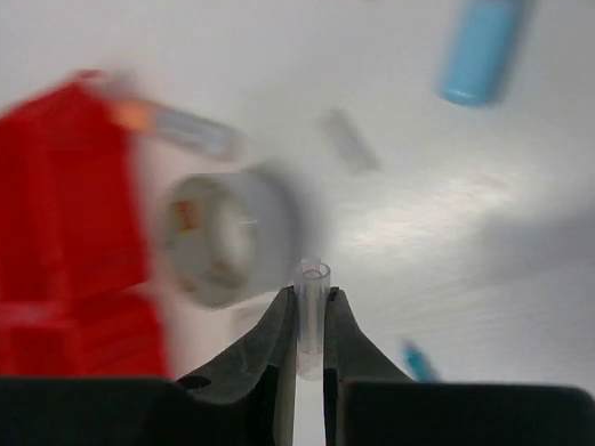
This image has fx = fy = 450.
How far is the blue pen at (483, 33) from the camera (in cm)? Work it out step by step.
Actual span ≈ 2.7 cm
Endpoints: (460, 26), (514, 44)
Apparent span = √((514 - 460)² + (44 - 26)²) = 57 px
Depth = focal length × actual span / apparent span = 450 × 2.7 / 57 = 21.3 cm
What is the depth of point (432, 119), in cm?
23.3
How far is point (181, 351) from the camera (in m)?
0.37
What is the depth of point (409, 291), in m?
0.25
